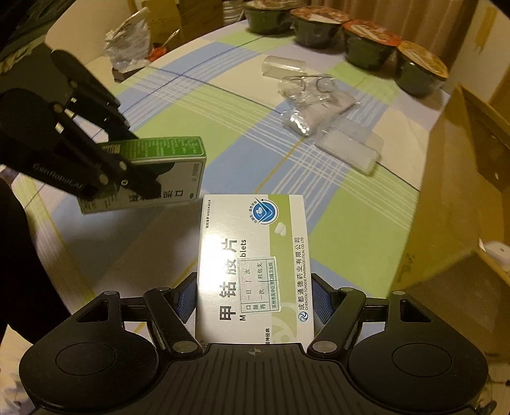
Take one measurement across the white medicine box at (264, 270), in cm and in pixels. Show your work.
Real size ≈ 6.2 cm
Endpoints: (198, 268), (310, 272)
Apparent size = √((310 − 198)² + (272 − 268)²) = 112 px
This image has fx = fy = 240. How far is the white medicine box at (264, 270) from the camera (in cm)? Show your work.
Distance = focal length × real size / apparent size = 240 × 6.2 / 112 = 13.3 cm
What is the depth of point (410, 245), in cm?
21.7
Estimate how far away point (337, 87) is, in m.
0.351
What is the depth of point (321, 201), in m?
0.260
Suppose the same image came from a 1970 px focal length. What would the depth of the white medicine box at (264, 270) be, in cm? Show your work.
Distance = focal length × real size / apparent size = 1970 × 6.2 / 112 = 109.1 cm
